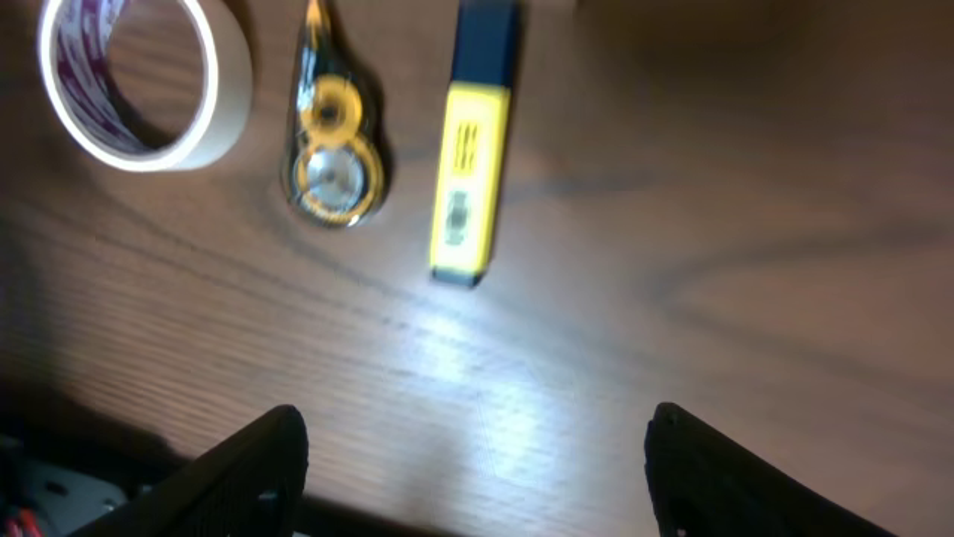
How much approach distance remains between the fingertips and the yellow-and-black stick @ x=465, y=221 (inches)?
approximately 4.6 inches
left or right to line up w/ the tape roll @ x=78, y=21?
left
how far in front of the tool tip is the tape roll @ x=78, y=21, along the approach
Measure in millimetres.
approximately 167 millimetres
